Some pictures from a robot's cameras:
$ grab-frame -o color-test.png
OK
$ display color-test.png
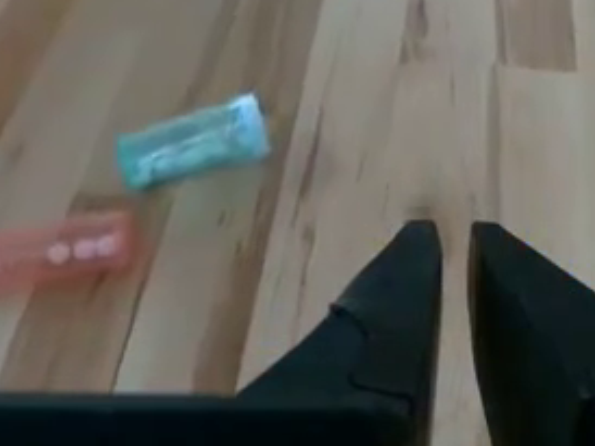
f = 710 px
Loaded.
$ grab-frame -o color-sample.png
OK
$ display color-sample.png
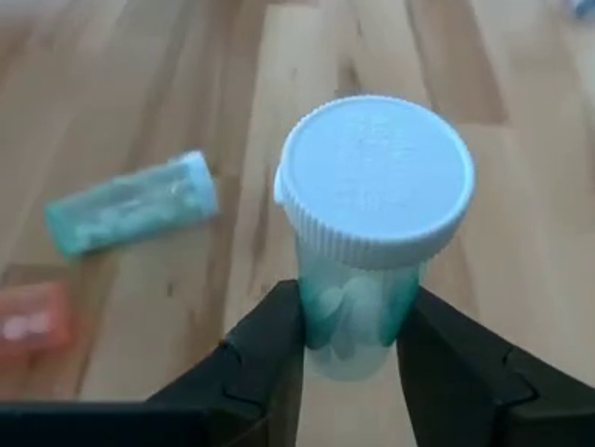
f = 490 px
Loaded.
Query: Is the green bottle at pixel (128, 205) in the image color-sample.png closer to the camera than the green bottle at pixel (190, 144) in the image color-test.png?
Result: yes
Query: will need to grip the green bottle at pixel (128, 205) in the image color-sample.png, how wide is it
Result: ~2.6 cm
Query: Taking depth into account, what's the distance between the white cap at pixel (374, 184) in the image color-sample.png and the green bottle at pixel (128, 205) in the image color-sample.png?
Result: ~14.9 cm
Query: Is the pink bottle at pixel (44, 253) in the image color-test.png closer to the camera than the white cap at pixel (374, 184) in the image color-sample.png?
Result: no
